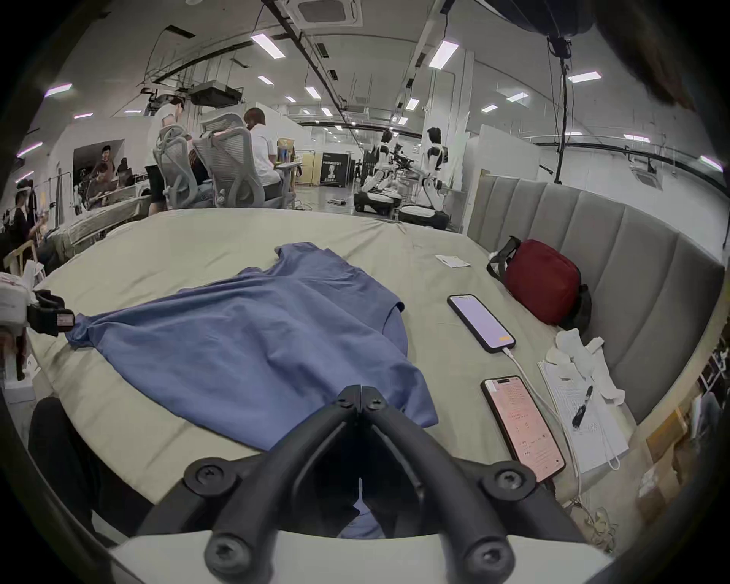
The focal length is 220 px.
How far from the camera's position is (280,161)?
5.226 ft

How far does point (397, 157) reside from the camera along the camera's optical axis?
2.537 metres

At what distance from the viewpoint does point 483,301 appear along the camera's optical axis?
450 millimetres

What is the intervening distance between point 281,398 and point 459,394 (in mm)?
210

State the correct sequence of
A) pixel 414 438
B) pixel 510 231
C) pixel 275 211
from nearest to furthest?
pixel 414 438
pixel 510 231
pixel 275 211

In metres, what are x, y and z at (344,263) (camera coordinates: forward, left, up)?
(0.484, 0.046, 0.066)

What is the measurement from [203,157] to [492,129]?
319.9 cm

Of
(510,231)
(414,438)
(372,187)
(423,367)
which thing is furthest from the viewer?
(372,187)

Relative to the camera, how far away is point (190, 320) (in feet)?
0.822

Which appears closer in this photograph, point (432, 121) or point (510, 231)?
point (510, 231)

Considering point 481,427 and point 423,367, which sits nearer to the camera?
point 481,427

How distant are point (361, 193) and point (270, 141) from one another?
2.414m

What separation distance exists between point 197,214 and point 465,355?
1.293m

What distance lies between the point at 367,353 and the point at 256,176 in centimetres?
131.9

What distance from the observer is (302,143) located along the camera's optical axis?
566.1cm

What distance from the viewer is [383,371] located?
218 mm

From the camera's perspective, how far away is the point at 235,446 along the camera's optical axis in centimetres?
14.3

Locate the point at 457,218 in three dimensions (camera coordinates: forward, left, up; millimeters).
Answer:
(3006, -1424, 1139)

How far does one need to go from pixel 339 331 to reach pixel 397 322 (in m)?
0.100

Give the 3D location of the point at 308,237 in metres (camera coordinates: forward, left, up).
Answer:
(0.659, 0.180, 0.176)

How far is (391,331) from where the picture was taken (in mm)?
312

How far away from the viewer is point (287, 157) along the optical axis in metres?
1.653
